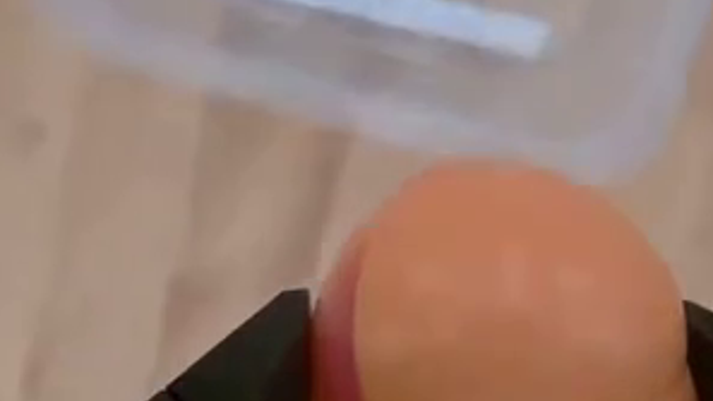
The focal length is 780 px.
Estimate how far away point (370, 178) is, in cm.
26.6
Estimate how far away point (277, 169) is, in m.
0.268
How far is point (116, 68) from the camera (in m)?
0.268
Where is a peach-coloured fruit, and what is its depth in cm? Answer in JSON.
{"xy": [505, 380], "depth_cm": 8.4}
